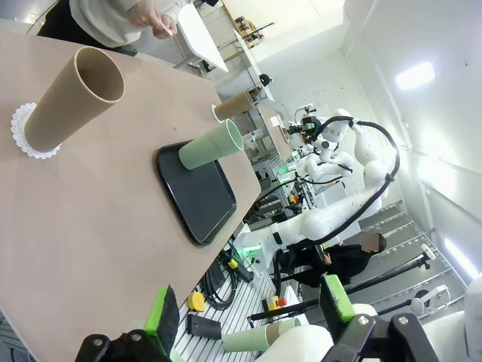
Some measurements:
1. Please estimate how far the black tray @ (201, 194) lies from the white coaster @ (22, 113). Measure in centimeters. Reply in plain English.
The distance of the black tray @ (201, 194) from the white coaster @ (22, 113) is about 50.6 cm.
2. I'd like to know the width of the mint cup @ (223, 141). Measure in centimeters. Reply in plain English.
The width across the mint cup @ (223, 141) works out to 7.0 cm.
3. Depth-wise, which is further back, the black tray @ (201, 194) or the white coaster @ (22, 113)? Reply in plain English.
In terms of distance to the camera, between the black tray @ (201, 194) and the white coaster @ (22, 113) the larger belongs to the black tray.
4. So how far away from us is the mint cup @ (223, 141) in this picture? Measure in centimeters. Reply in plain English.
The mint cup @ (223, 141) has a depth from the camera of 64.6 cm.
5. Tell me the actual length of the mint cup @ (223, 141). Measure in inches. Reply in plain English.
Lengthwise, the mint cup @ (223, 141) comes in at around 6.7 in.
